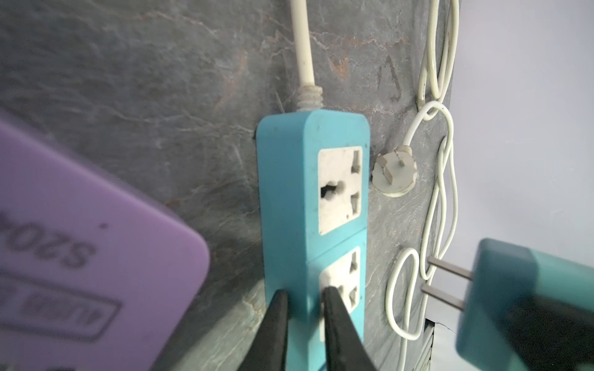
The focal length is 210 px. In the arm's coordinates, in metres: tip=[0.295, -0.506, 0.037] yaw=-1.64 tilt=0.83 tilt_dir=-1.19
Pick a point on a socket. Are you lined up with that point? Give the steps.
Socket: pixel (344, 282)
Going straight down, the gripper lands at: (299, 302)
Error right in the picture ~ 0.022 m
Error up in the picture ~ 0.004 m
Picture right, in the arm's axes = (cos(yaw), sin(yaw)) = (cos(-1.64), sin(-1.64)) = (-0.069, -0.998)
Picture up, in the arm's axes = (-sin(yaw), cos(yaw)) = (0.998, -0.069)
Move = error right * picture right + error up * picture up = 0.022 * (-0.069, -0.998) + 0.004 * (0.998, -0.069) = (0.002, -0.022) m
Target = tip + move = (0.295, -0.506) + (0.002, -0.022) = (0.297, -0.528) m
Length of the move = sqrt(0.002**2 + (-0.022)**2) = 0.022 m
Lined up (within 0.02 m)? 0.022 >= 0.02, so no
